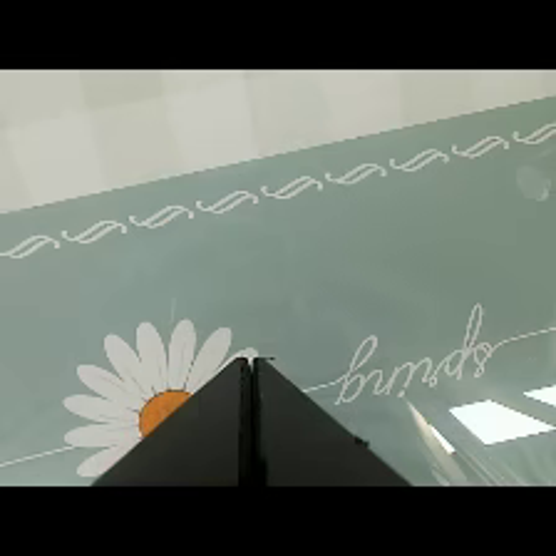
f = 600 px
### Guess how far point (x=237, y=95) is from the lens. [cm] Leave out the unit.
29.8

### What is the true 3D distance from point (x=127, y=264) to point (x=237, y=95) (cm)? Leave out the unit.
10.3

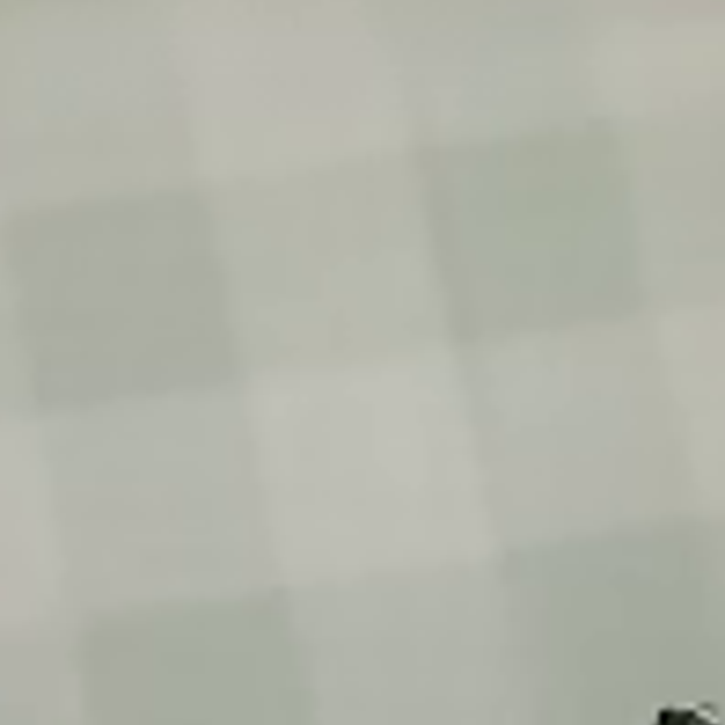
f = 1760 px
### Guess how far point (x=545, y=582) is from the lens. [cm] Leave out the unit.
32.3

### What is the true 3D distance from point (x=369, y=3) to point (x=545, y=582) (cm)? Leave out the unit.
11.5

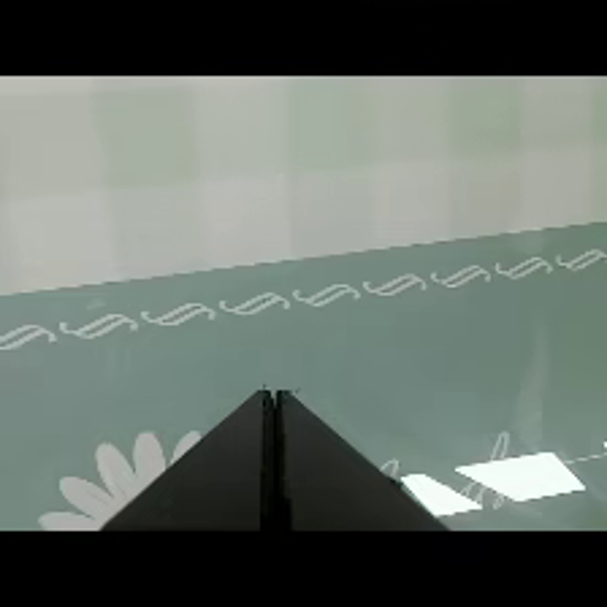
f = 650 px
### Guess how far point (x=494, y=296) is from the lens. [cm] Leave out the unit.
32.8

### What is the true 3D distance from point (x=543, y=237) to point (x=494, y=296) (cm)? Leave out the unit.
3.9

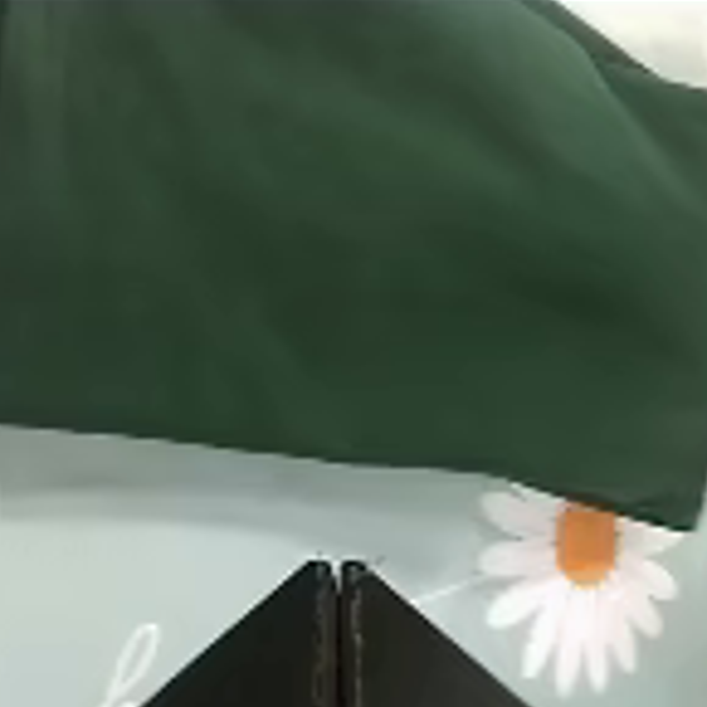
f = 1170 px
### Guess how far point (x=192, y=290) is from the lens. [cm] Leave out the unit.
34.9

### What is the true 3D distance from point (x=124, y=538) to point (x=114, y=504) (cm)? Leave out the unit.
1.0

